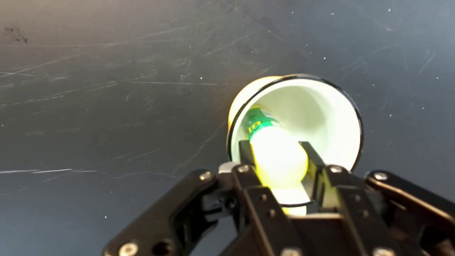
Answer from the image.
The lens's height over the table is 10.1 inches.
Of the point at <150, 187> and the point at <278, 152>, the point at <150, 187> is lower.
